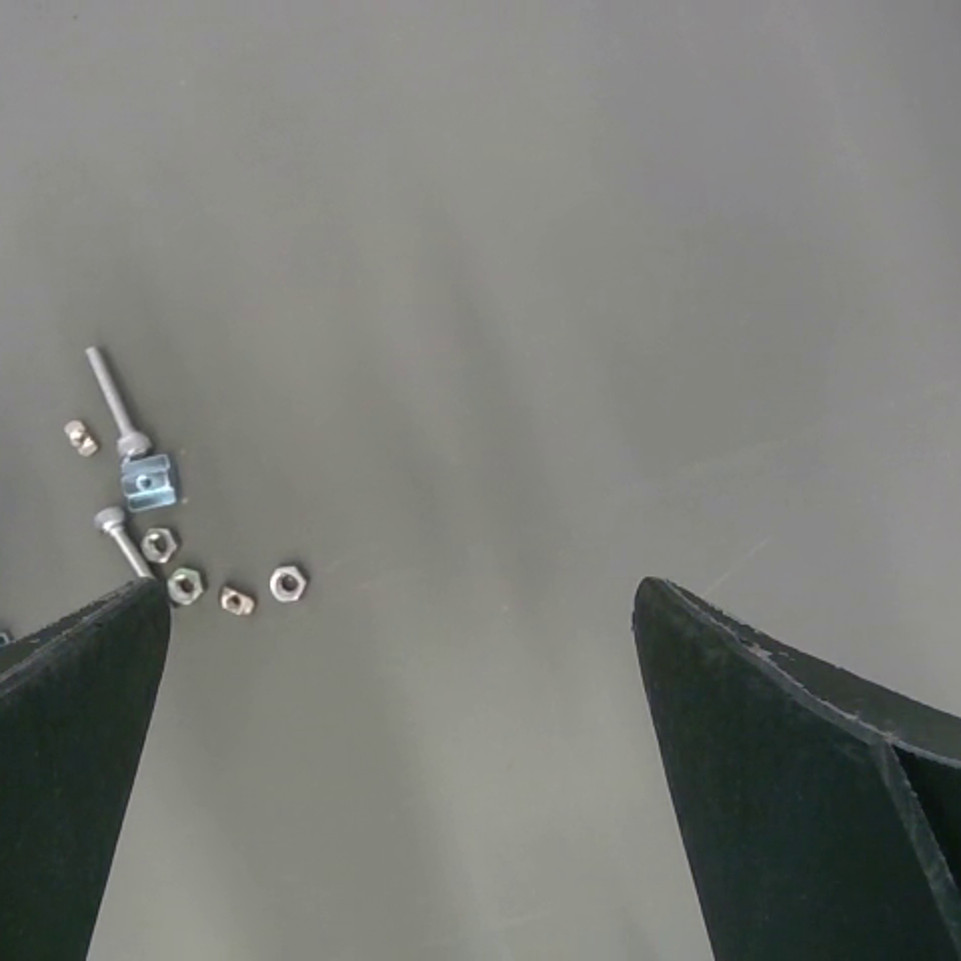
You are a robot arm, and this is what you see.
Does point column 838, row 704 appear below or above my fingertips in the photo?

Below

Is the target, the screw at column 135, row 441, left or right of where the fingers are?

Left

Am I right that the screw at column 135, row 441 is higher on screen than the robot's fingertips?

Yes

